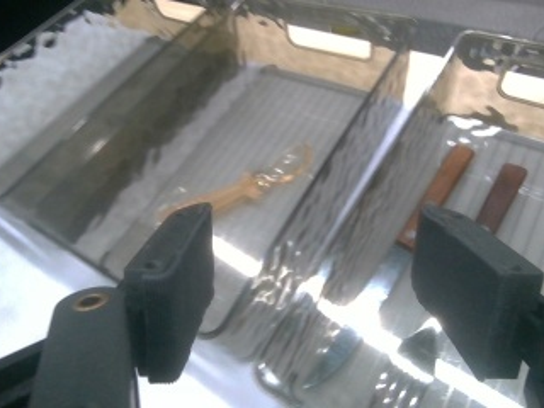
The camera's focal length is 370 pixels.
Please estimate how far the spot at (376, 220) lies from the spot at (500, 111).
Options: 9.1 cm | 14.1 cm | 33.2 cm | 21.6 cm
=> 14.1 cm
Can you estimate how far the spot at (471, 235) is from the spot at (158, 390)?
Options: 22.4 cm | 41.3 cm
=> 22.4 cm
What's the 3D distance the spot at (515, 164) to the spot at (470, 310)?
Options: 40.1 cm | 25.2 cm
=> 25.2 cm
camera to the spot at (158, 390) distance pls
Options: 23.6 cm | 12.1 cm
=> 23.6 cm
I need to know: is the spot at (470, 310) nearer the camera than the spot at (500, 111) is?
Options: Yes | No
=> Yes
